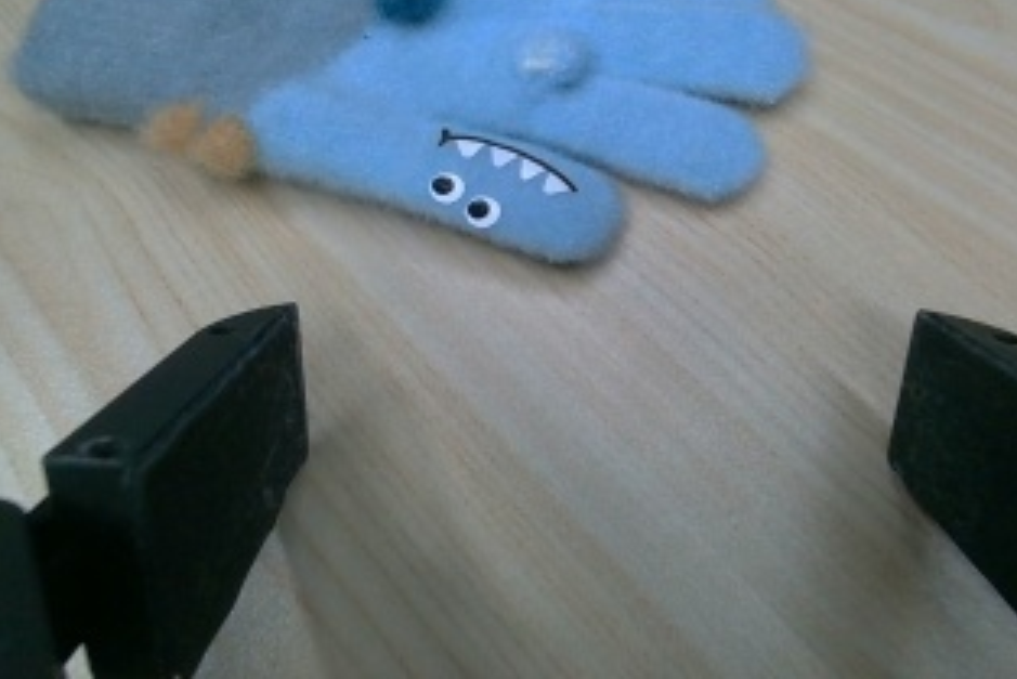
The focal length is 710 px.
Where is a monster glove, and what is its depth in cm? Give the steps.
Pixel: (417, 63)
Edge pixels: (14, 71), (784, 92)
Size in the image = √((784 - 14)² + (92 - 71)²) = 770 px
Physical size ≈ 13.4 cm
Depth = focal length · physical size / size in the image = 710 · 13.4 / 770 = 12.4 cm
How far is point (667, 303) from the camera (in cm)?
11.3
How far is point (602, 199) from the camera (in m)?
0.116
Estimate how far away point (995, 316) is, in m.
0.112
